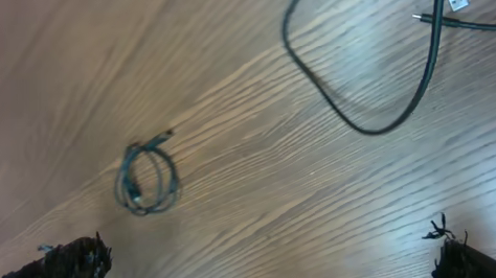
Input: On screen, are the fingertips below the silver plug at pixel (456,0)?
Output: Yes.
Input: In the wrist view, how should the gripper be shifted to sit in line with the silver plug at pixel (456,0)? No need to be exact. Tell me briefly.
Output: 14 cm to the right and 6 cm up, roughly.
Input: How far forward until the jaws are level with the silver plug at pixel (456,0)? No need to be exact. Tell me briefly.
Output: 22 cm ahead.
